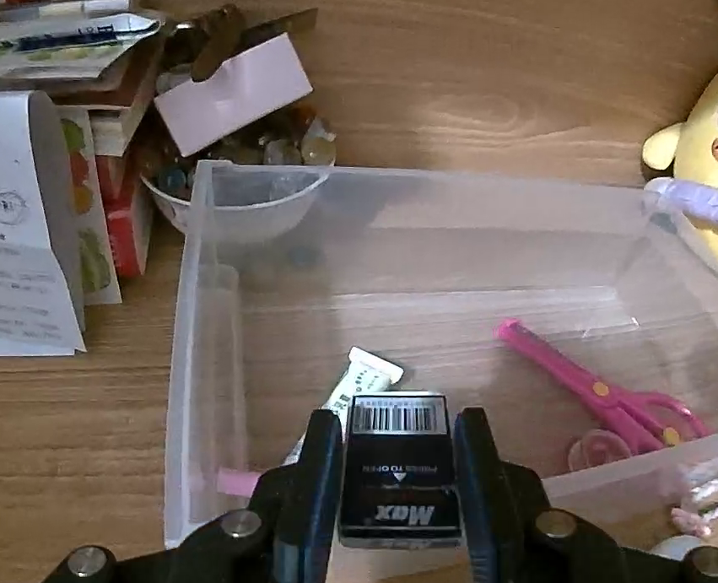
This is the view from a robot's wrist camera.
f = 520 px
black Max staple box (x, y): <398, 477>
small white tube visible: YES.
the spot at pixel <288, 243> depth value: 0.252 meters.
the spot at pixel <391, 214> depth value: 0.247 meters.
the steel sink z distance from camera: Steel sink not visible.
